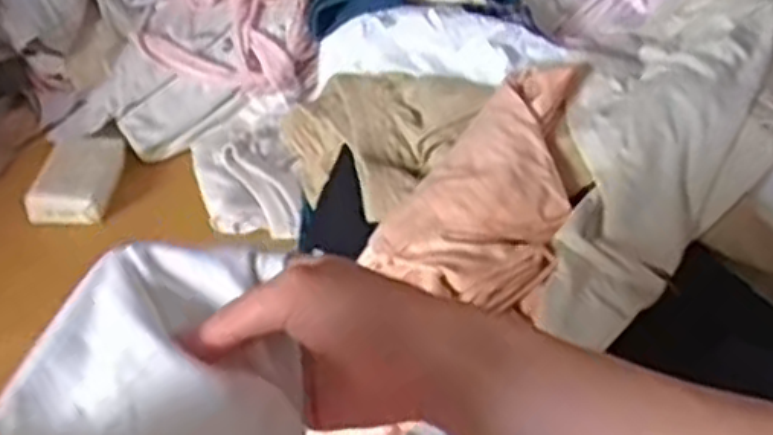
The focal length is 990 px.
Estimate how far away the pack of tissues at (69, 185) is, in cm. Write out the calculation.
Edges: (30, 222), (123, 139)
Real size ≈ 11.4 cm
Size in pixels = √((123 − 30)² + (222 − 139)²) = 125 px
Depth = focal length × real size / size in pixels = 990 × 11.4 / 125 = 90.3 cm
